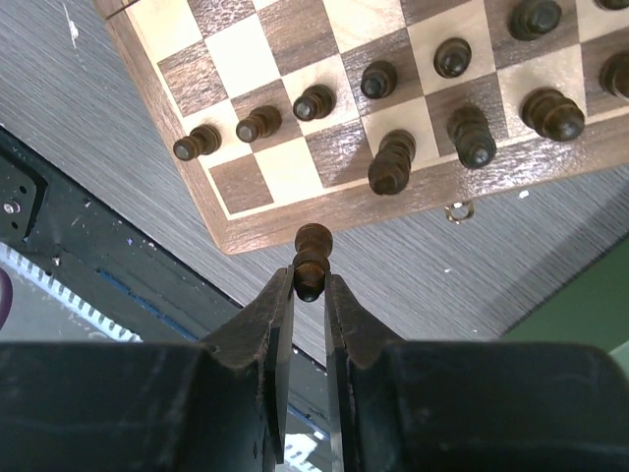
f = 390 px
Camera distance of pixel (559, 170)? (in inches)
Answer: I'd say 6.8 inches.
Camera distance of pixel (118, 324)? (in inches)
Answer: I'd say 13.4 inches.
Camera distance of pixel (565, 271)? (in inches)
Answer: I'd say 8.6 inches.
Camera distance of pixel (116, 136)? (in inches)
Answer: I'd say 10.0 inches.
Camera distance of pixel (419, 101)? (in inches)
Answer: I'd say 6.9 inches.
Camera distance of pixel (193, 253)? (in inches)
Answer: I'd say 11.2 inches.
